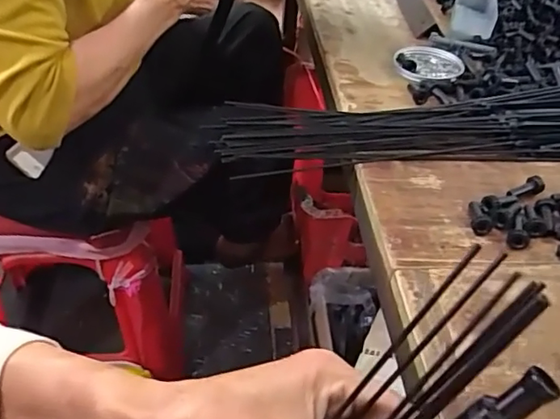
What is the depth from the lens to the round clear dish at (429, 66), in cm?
72.6
